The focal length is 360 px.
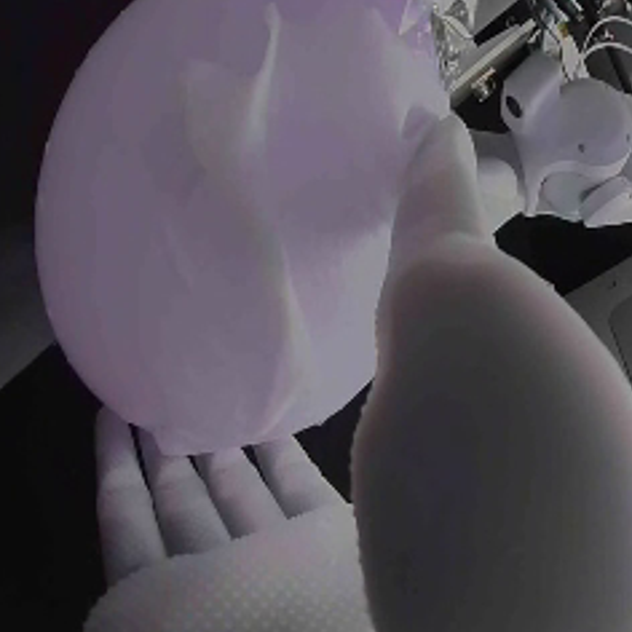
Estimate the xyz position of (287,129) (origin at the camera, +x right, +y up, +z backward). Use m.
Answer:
(-0.008, 0.038, -0.088)

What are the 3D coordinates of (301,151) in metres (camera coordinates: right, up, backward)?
(-0.004, 0.034, -0.090)

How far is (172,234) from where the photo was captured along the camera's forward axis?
0.306ft

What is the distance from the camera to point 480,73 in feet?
3.662

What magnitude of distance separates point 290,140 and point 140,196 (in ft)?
0.135

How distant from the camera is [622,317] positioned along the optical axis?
174.8 centimetres

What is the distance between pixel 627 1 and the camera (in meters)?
0.746

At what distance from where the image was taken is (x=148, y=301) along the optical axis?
10.0 cm

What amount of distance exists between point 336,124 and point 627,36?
4.565 ft

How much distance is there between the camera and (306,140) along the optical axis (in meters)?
0.089

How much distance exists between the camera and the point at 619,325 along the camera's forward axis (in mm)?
1737

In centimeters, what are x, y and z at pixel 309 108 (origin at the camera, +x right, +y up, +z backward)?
(-0.3, 4.2, -8.6)

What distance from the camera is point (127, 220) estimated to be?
0.091 metres

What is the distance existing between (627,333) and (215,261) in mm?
2454

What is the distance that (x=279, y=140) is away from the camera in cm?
8.8
